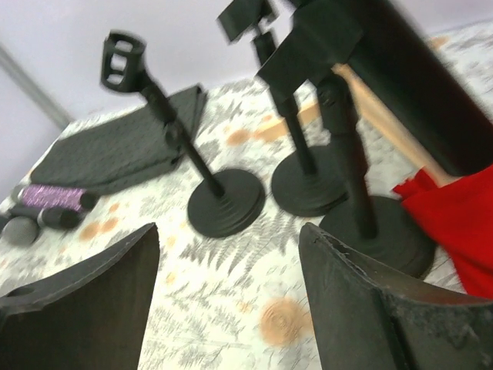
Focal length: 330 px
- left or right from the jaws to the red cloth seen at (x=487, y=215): right
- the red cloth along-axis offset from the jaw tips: 0.06 metres
